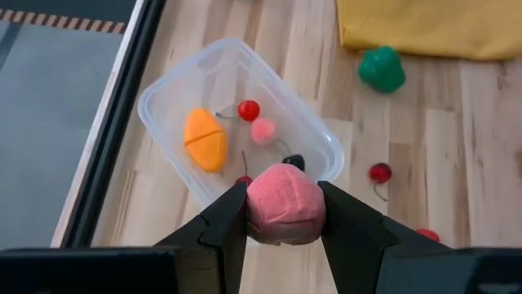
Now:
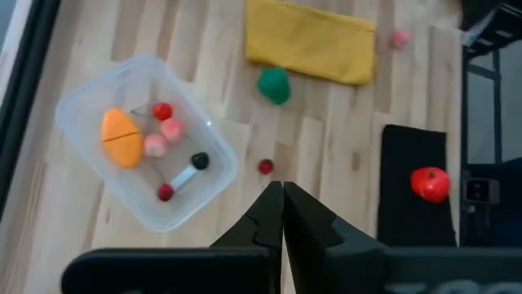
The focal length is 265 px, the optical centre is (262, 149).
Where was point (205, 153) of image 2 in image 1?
[300, 156]
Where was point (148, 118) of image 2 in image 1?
[233, 120]
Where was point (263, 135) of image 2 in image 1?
[372, 134]
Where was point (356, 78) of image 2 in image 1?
[502, 51]
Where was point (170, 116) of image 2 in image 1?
[258, 115]
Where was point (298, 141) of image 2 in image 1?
[422, 140]
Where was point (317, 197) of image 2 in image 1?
[465, 218]
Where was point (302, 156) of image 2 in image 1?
[431, 159]
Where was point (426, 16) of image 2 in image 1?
out of view
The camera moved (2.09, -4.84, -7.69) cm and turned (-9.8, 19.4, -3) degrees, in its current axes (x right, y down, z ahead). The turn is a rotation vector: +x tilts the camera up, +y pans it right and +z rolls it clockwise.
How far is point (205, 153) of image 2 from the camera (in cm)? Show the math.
In image 1: (300, 156)
Lens distortion: small
With the camera's turn undone = (300, 156) rotated by (9.8, -19.4, 3) degrees = (210, 109)
Disparity in y = 109 − 153 = -44 px
Pixels from centre = 109 − 149 = -40 px
Depth = (focal length × move down − pixels from centre × move ahead) ÷ disparity = (265 × (-4.84) − (-40) × (-7.69)) ÷ (-44) = (-1282.6 − 307.6) ÷ (-44) = -1590.2 ÷ (-44) = 36.1 cm
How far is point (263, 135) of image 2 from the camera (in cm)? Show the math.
In image 1: (372, 134)
Lens distortion: small
With the camera's turn undone = (372, 134) rotated by (9.8, -19.4, 3) degrees = (279, 93)
Disparity in y = 93 − 135 = -42 px
Pixels from centre = 93 − 149 = -56 px
Depth = (focal length × move down − pixels from centre × move ahead) ÷ disparity = (265 × (-4.84) − (-56) × (-7.69)) ÷ (-42) = (-1282.6 − 430.64) ÷ (-42) = -1713.24 ÷ (-42) = 40.8 cm
